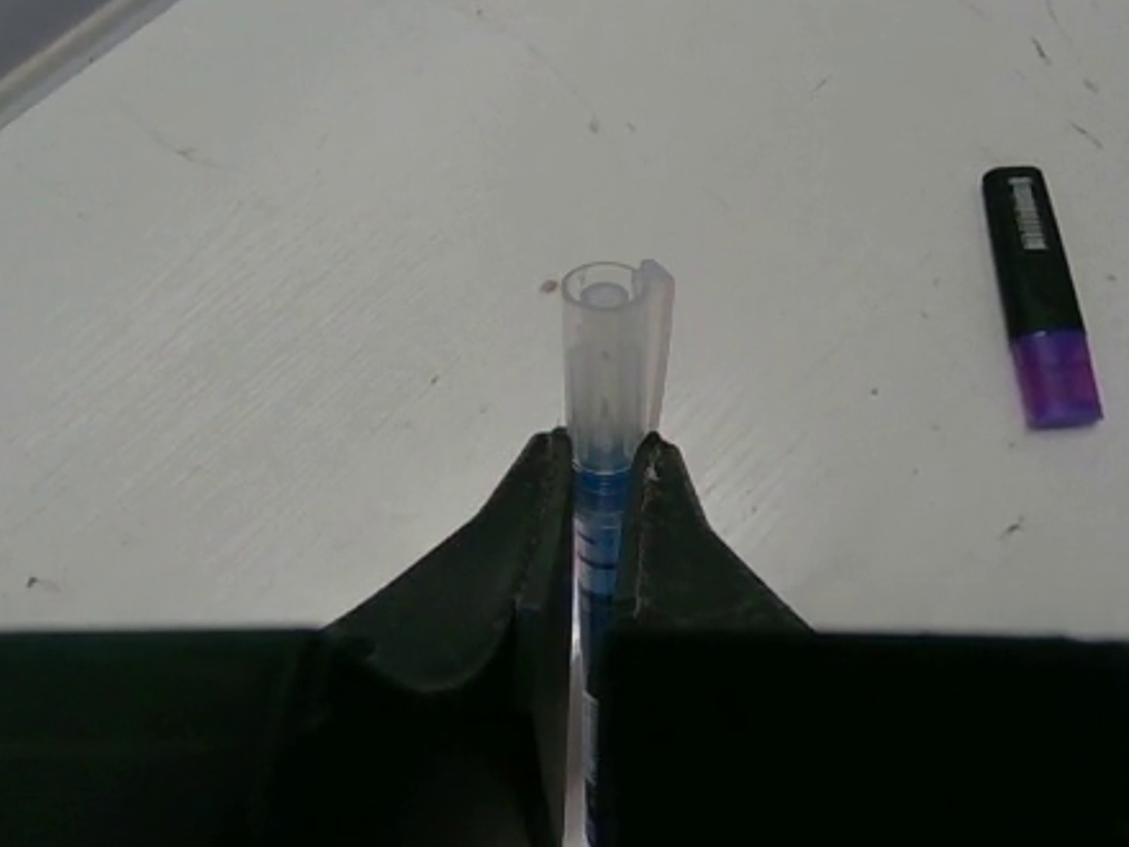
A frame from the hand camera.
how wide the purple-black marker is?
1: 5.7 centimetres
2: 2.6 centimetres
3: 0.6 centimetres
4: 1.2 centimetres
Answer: 2
